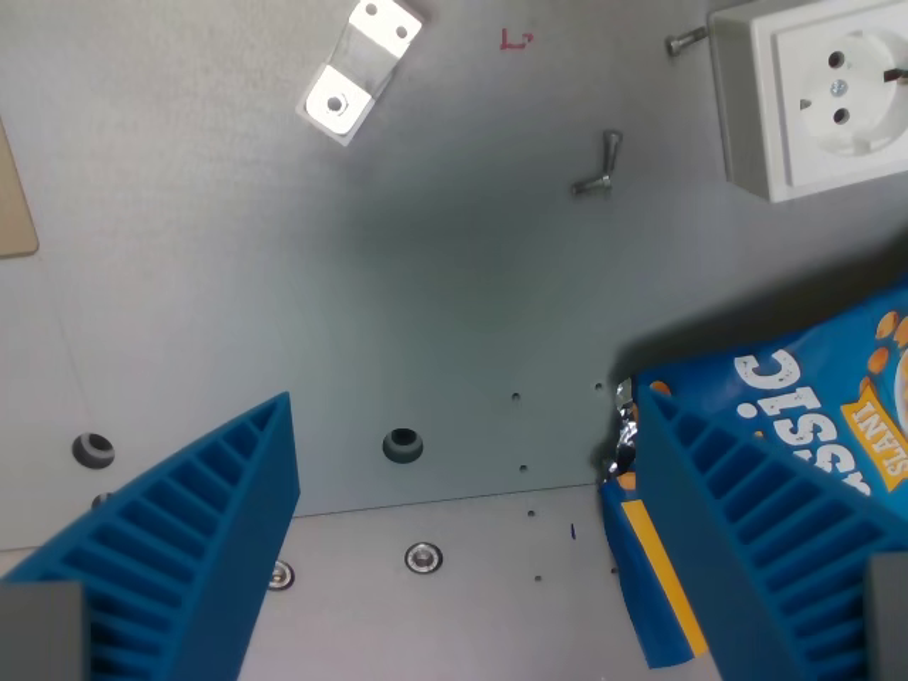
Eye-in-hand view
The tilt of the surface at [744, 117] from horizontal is 90 degrees.
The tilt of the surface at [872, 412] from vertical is 74 degrees.
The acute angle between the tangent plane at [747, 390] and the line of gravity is 82 degrees.
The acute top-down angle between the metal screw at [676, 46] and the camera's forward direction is 68 degrees.
